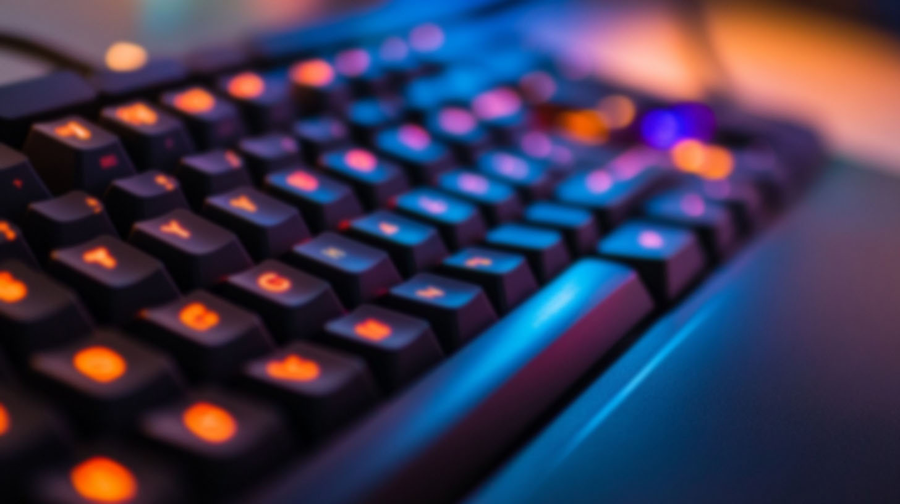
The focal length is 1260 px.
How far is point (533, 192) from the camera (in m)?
0.231
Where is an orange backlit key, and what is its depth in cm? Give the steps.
Pixel: (313, 385)
Edges: (245, 369), (374, 399)
Apparent size = sqrt((374 - 245)^2 + (399 - 369)^2) = 132 px
Physical size: about 1.7 cm
Depth = focal length * physical size / apparent size = 1260 * 1.7 / 132 = 16.2 cm
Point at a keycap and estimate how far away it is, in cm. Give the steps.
Pixel: (106, 379)
Edges: (34, 373), (180, 384)
Apparent size = sqrt((180 - 34)^2 + (384 - 373)^2) = 146 px
Physical size: about 1.8 cm
Depth = focal length * physical size / apparent size = 1260 * 1.8 / 146 = 15.5 cm
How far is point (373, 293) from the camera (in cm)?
18.8
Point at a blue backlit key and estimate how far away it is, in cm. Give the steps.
Pixel: (347, 267)
Edges: (293, 247), (398, 283)
Apparent size = sqrt((398 - 293)^2 + (283 - 247)^2) = 111 px
Physical size: about 1.6 cm
Depth = focal length * physical size / apparent size = 1260 * 1.6 / 111 = 18.2 cm
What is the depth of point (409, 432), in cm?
16.2
